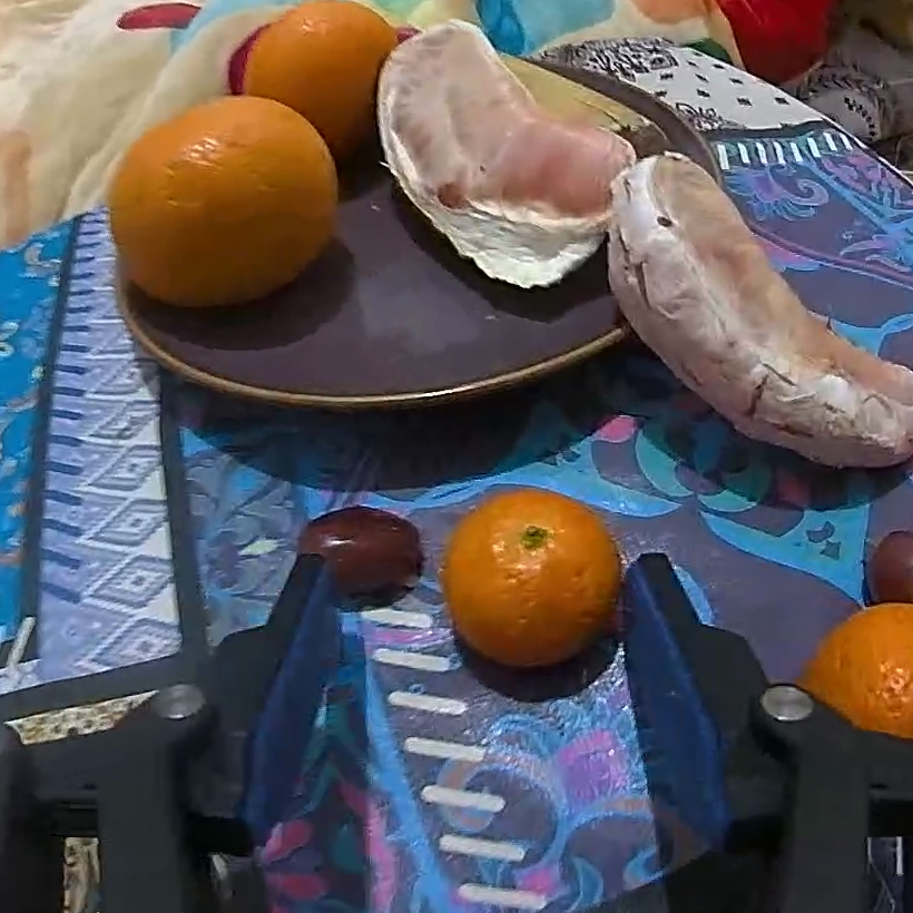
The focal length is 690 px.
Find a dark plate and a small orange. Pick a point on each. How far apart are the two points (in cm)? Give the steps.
Dark plate: pixel (369, 335), depth ≈ 18.0 cm
Small orange: pixel (530, 575), depth ≈ 11.3 cm
Difference in the image plane ≈ 6.0 cm
Depth difference = 18.0 - 11.3 = 6.7 cm
Distance = √(difference in the image plane² + depth difference²) = √(6.0² + 6.7²) = 9.0 cm
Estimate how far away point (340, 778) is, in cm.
11.2
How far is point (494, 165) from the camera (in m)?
0.181
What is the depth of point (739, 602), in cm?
13.0
